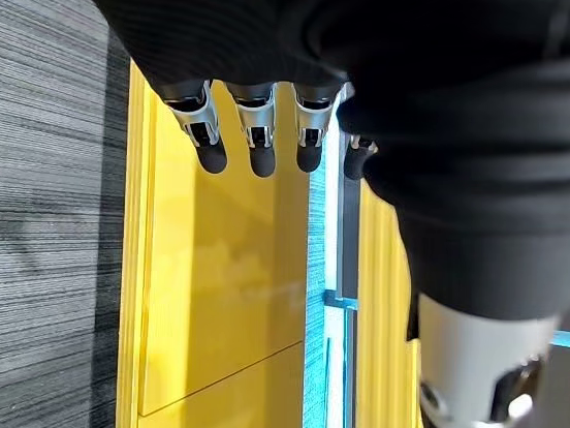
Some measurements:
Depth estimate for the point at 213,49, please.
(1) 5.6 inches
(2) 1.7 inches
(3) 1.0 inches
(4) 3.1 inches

4

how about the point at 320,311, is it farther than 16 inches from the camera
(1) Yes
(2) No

1

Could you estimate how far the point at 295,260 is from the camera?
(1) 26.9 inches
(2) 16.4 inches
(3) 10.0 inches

1

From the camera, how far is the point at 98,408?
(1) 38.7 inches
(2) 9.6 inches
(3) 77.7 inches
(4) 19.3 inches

4

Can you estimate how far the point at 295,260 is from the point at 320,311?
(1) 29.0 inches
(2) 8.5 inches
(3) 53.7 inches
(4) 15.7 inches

4

